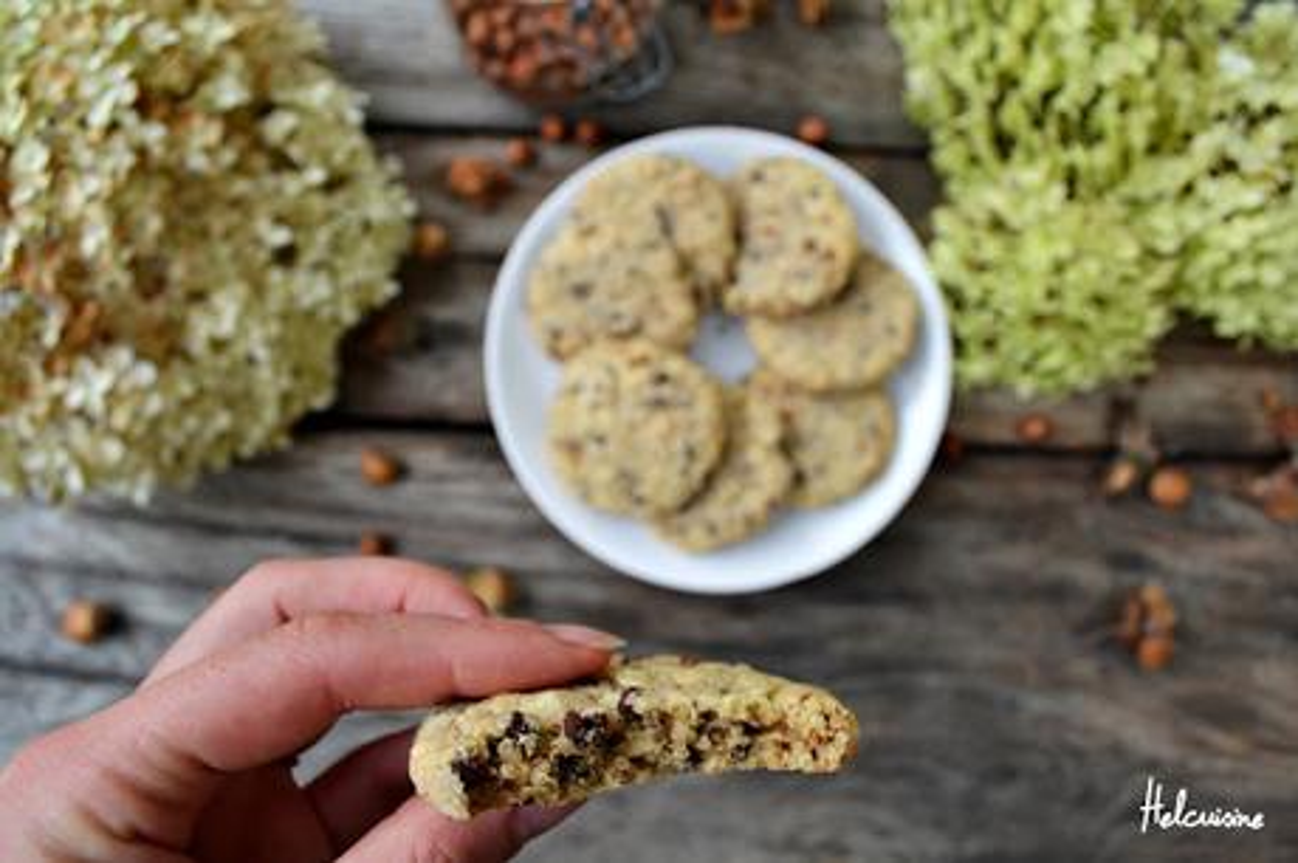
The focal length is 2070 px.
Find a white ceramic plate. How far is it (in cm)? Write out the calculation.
Location: (729, 359)
Edge pixels: (486, 370), (943, 410)
Size in pixels = √((943 - 486)² + (410 - 370)²) = 459 px
True size ≈ 20.0 cm
Depth = focal length × true size / size in pixels = 2070 × 20.0 / 459 = 90.2 cm
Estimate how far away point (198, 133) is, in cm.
81.0
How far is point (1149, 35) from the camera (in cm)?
85.0
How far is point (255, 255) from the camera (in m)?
0.85
